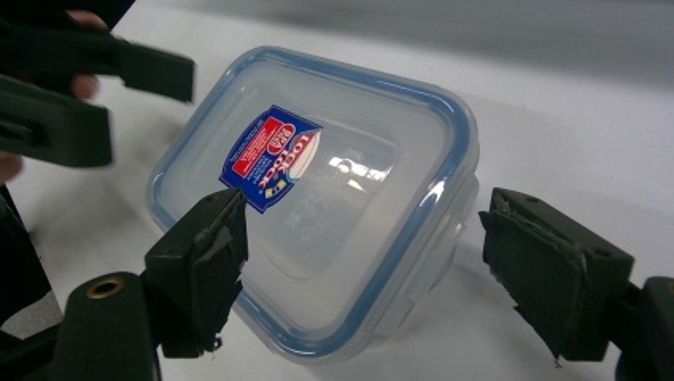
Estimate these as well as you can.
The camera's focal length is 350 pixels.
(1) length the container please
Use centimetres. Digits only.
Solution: 13.1
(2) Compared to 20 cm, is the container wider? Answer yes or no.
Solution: no
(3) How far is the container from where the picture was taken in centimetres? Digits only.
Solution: 11.0
